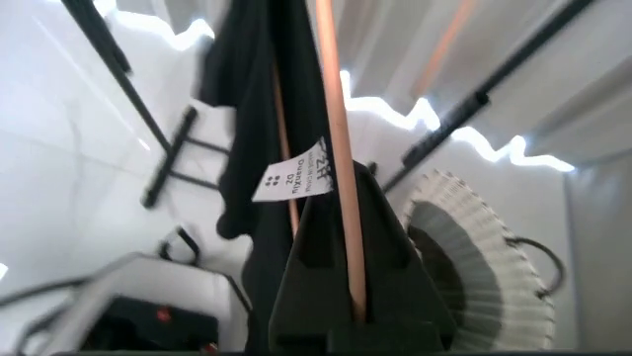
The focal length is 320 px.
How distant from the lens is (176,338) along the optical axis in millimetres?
760

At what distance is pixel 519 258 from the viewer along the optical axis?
74.5 centimetres

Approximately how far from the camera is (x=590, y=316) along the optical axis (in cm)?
115.1

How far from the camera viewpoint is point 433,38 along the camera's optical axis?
1029 mm

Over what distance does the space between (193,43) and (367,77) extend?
720mm

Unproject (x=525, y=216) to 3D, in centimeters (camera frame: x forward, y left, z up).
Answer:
(130.1, -87.2, -16.1)

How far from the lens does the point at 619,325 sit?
3.476 feet

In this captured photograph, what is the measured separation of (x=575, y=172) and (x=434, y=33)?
0.924 meters

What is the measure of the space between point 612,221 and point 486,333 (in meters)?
0.769

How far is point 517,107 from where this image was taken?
1162 millimetres

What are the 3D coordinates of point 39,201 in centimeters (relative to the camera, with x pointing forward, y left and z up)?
(102.2, 89.2, -7.9)

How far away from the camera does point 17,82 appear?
112.5 cm

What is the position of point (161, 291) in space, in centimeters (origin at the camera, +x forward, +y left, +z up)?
(79.2, 38.1, -28.5)

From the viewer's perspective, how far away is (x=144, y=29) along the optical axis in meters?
1.272

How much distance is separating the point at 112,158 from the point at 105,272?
0.472 m

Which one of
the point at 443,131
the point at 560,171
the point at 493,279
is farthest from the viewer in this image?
the point at 560,171

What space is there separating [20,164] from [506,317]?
154.1 centimetres

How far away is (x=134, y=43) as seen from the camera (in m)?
1.247

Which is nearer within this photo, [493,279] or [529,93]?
[493,279]

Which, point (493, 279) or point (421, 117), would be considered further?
point (421, 117)

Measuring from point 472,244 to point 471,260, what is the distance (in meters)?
0.063

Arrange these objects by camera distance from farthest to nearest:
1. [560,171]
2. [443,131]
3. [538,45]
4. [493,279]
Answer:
[560,171] > [493,279] > [443,131] > [538,45]

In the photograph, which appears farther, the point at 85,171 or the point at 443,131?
the point at 85,171
